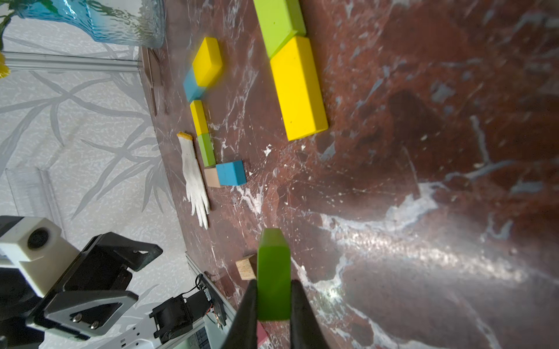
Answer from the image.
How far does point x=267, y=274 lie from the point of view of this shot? 3.4 in.
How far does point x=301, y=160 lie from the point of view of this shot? 6.8 in.
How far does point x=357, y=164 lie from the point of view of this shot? 5.2 in.
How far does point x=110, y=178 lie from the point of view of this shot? 28.2 in.
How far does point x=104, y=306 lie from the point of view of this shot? 8.8 in.
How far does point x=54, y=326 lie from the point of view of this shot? 8.2 in.
